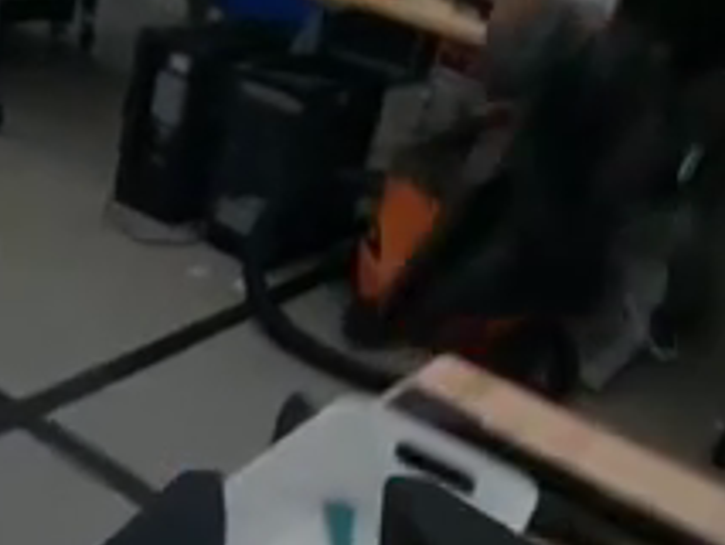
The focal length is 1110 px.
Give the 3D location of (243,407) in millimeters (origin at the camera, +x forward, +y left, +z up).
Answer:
(2438, 273, -301)

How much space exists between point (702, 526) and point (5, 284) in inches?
86.22

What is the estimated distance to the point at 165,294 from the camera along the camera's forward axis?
285.0 cm

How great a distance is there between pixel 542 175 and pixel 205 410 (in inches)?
78.70

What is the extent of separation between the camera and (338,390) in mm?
2626

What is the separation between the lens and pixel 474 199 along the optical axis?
1.583ft

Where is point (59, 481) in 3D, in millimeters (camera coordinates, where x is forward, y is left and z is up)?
(2001, 572, -393)

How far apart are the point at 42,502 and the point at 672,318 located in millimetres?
1703

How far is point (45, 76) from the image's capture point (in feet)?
14.139

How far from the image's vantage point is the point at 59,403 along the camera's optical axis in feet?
7.410

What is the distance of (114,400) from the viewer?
7.633ft

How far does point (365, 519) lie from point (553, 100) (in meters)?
0.367

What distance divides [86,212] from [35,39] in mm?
1777

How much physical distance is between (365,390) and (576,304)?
221.2 cm

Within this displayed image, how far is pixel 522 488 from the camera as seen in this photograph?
67.4 cm

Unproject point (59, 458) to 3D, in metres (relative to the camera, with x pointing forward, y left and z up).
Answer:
(2.073, 0.592, -0.360)

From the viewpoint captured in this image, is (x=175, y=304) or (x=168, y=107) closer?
(x=175, y=304)

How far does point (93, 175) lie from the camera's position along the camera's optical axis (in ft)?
11.451

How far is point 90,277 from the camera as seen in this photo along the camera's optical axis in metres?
2.825
